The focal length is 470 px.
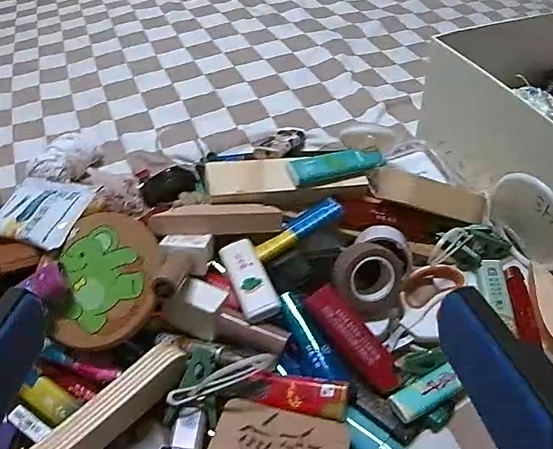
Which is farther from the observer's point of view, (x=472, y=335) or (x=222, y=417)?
(x=222, y=417)

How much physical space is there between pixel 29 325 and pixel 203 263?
208mm

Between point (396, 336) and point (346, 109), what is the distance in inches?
10.68

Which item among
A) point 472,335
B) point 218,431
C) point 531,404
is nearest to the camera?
point 531,404

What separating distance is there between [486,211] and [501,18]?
489 mm

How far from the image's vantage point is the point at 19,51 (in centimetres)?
59.4

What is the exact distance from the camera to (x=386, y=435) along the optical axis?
0.258m

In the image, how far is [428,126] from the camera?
0.420m

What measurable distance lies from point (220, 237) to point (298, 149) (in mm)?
138

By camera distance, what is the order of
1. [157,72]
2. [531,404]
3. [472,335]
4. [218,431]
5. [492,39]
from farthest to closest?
[157,72] → [492,39] → [218,431] → [472,335] → [531,404]

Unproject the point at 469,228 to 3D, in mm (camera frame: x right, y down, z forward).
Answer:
(149, 7, 345)

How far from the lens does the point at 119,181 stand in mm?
360

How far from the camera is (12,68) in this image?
56.2cm

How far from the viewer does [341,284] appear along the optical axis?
301 mm

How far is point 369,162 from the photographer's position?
36.8 centimetres

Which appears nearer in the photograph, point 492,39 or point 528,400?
point 528,400

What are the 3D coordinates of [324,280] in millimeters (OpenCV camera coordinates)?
(32, 38, 318)

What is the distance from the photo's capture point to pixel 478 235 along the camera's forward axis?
34.0cm

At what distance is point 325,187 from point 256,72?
0.813 feet

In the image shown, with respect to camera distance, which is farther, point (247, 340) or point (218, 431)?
point (247, 340)

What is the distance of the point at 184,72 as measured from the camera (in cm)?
54.4

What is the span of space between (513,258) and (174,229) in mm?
265

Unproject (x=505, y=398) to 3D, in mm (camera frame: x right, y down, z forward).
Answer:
(46, 36, 82)
